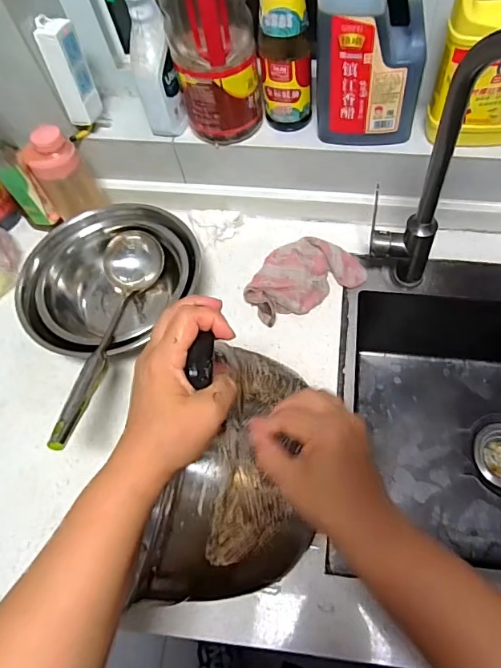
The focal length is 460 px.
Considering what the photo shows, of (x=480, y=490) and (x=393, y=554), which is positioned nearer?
(x=393, y=554)

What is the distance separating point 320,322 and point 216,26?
0.404m

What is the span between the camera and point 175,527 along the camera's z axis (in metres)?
0.347

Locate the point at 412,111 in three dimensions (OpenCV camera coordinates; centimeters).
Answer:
(22.5, -30.9, 59.1)

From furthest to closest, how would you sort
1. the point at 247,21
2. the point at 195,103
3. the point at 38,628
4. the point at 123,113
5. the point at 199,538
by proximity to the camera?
the point at 123,113, the point at 195,103, the point at 247,21, the point at 199,538, the point at 38,628

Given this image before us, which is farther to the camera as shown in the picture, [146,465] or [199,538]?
[199,538]

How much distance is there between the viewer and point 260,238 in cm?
74.8

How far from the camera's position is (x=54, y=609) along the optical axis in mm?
283

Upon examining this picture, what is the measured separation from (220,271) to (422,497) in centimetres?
48.5

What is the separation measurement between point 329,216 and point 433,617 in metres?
0.590

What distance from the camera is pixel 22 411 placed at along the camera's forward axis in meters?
0.658

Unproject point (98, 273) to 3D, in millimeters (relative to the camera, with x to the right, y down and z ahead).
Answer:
(-227, -96, 721)

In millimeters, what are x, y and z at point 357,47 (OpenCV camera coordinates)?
(128, -342, 507)

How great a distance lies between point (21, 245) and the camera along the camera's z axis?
0.808m

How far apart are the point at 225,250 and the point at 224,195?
0.094 metres

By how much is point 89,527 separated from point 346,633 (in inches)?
14.08

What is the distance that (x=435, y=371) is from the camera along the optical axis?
0.820 meters

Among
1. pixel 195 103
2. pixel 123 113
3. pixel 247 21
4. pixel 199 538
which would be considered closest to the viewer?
pixel 199 538

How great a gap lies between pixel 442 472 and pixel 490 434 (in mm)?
112

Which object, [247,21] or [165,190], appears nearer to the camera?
[247,21]

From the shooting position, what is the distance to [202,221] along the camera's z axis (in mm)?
742

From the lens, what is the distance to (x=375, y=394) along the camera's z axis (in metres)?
0.812

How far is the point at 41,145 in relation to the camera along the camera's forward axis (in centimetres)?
62.5
